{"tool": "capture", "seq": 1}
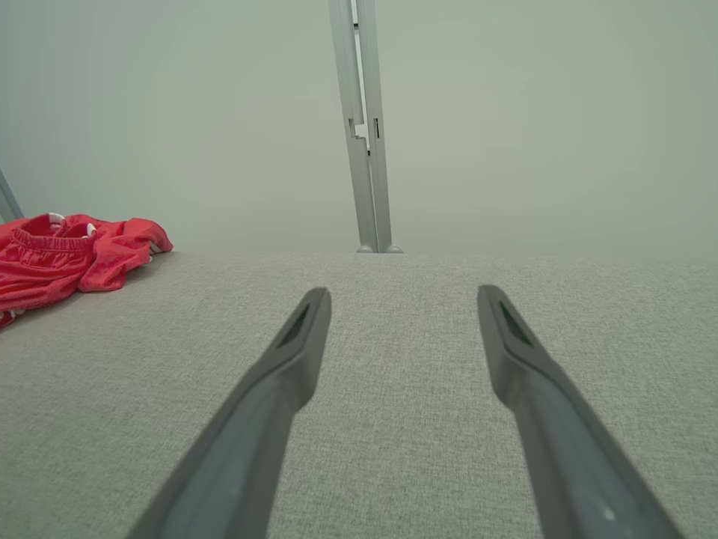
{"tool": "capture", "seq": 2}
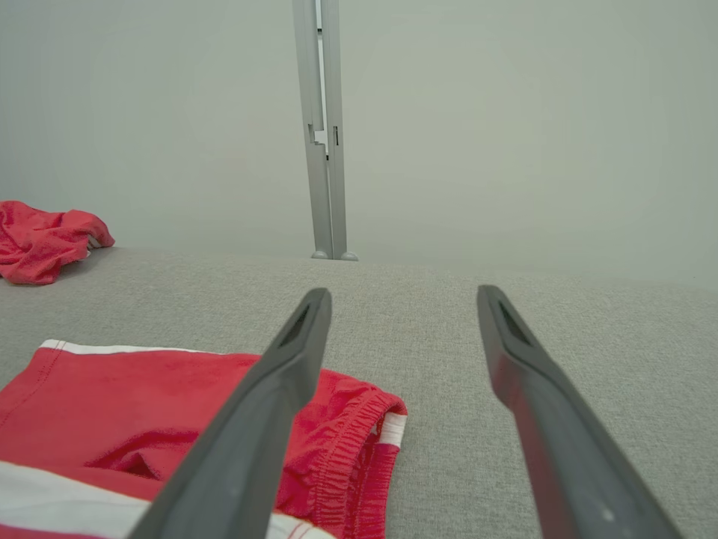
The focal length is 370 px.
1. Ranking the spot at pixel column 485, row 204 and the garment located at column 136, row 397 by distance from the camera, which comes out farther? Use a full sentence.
Between the spot at pixel column 485, row 204 and the garment located at column 136, row 397, the more distant from the lens is the spot at pixel column 485, row 204.
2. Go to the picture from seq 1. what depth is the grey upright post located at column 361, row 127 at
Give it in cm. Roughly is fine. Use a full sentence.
The z-distance from the camera to the grey upright post located at column 361, row 127 is 71 cm.
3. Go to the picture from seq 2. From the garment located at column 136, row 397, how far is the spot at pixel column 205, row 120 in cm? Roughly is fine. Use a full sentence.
The 3D distance between the garment located at column 136, row 397 and the spot at pixel column 205, row 120 comes to 64 cm.
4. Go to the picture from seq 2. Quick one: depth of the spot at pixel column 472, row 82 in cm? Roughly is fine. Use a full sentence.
The depth at the spot at pixel column 472, row 82 is 63 cm.
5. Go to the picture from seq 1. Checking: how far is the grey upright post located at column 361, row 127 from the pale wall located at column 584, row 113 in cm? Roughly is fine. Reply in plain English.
Straight-line distance, the grey upright post located at column 361, row 127 to the pale wall located at column 584, row 113: 40 cm.
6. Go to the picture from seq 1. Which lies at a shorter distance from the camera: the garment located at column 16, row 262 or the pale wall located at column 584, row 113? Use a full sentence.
Looking at the garment located at column 16, row 262 and the pale wall located at column 584, row 113, the camera sits closer to the garment.
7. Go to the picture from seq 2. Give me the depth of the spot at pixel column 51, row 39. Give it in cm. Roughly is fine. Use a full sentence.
Looking through the camera, the spot at pixel column 51, row 39 is about 75 cm away.
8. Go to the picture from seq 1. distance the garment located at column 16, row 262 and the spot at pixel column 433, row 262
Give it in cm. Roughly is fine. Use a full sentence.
The distance from the garment located at column 16, row 262 to the spot at pixel column 433, row 262 is 48 cm.
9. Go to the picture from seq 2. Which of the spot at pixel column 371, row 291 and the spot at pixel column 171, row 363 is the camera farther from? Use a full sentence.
In terms of distance to the camera, between the spot at pixel column 371, row 291 and the spot at pixel column 171, row 363 the larger belongs to the spot at pixel column 371, row 291.
